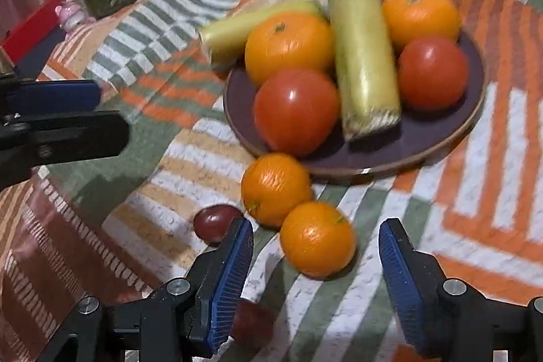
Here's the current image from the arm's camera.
If you counted objects on each side of the photo's vertical midline, which side's count, right or left, would leave out the dark purple plate located at (420,135)?
Answer:
Left
If the dark purple plate located at (420,135) slid sideways at a constant speed, which way, left or right, would get it out of the photo later?
Answer:
Left
